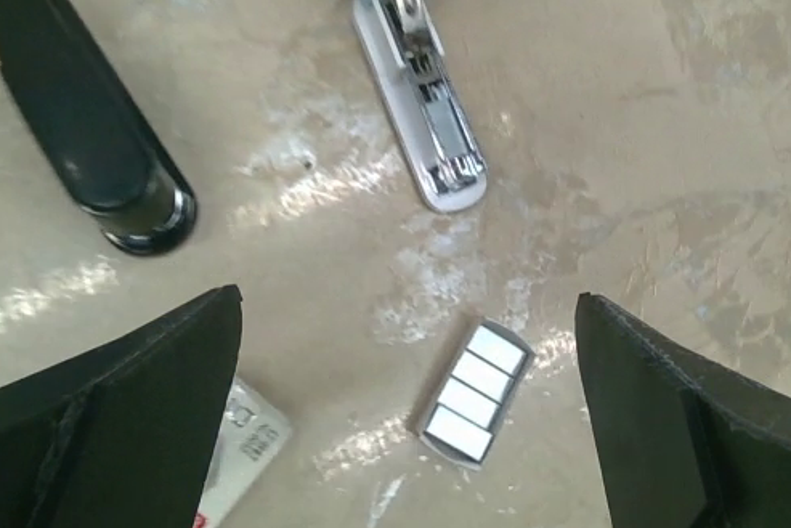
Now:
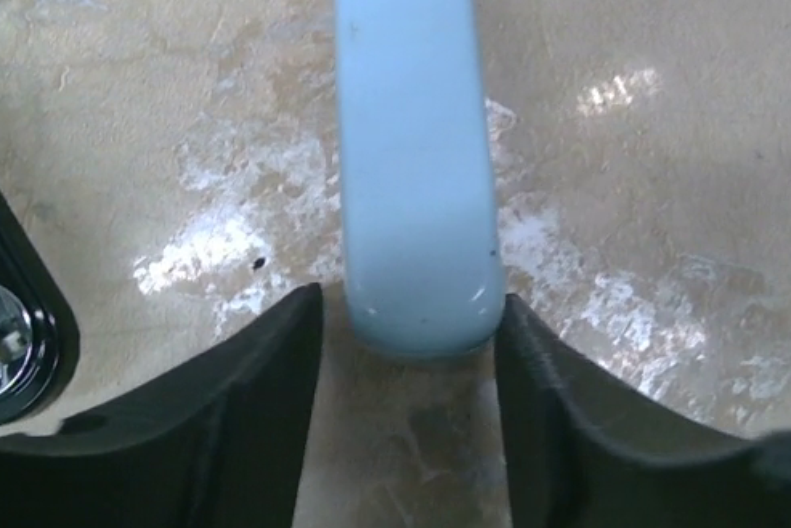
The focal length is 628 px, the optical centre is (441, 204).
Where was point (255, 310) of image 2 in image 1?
[307, 193]
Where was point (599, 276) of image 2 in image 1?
[499, 178]
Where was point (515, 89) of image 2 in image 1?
[452, 74]
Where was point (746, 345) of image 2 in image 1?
[576, 217]
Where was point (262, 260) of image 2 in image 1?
[310, 164]
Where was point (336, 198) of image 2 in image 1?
[353, 130]
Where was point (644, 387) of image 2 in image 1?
[524, 238]
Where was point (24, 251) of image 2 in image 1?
[166, 153]
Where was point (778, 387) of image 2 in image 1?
[594, 240]
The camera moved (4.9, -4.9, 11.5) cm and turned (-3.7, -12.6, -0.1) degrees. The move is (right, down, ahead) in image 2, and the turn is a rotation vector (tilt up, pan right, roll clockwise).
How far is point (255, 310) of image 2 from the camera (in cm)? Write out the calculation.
Same point in image 1: (307, 193)
Lens distortion: small
With the camera's turn undone = (307, 193) rotated by (3.7, 12.6, 0.1) degrees = (447, 153)
Disparity in x = 447 - 255 = 192 px
Pixels from centre = 447 - 441 = 6 px
Depth = (focal length * move right - pixels from centre * move ahead) / disparity = (628 * 4.9 - 6 * 11.5) / 192 = (3077.2 - 69) / 192 = 3008.2 / 192 = 15.7 cm
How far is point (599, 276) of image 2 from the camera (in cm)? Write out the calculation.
Same point in image 1: (499, 178)
Lens distortion: small
With the camera's turn undone = (499, 178) rotated by (3.7, 12.6, 0.1) degrees = (644, 135)
Disparity in y = 135 - 276 = -141 px
Pixels from centre = 135 - 204 = -69 px
Depth = (focal length * move down - pixels from centre * move ahead) / disparity = (628 * (-4.9) - (-69) * 11.5) / (-141) = (-3077.2 - (-793.5)) / (-141) = -2283.7 / (-141) = 16.2 cm
